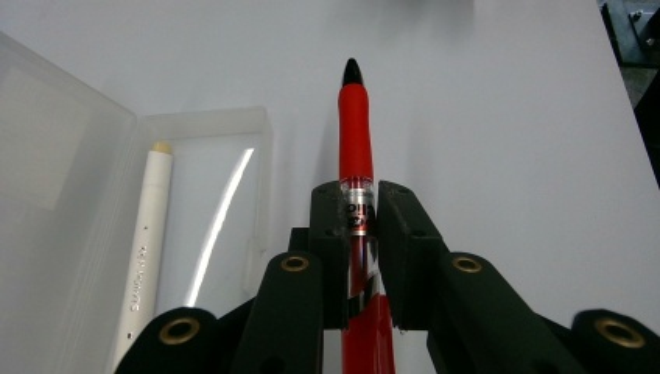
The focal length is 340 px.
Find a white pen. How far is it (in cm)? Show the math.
Position in the image: (148, 226)
Edges: (132, 251), (160, 256)
Size in pixels = √((160 − 132)² + (256 − 251)²) = 28 px
True size ≈ 1.3 cm
Depth = focal length × true size ÷ size in pixels = 340 × 1.3 ÷ 28 = 15.8 cm
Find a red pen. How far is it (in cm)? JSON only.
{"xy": [355, 141], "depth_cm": 9.7}
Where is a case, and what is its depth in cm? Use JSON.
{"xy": [94, 195], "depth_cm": 16.3}
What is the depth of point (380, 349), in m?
0.081
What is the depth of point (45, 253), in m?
0.141
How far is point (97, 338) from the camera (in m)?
0.151
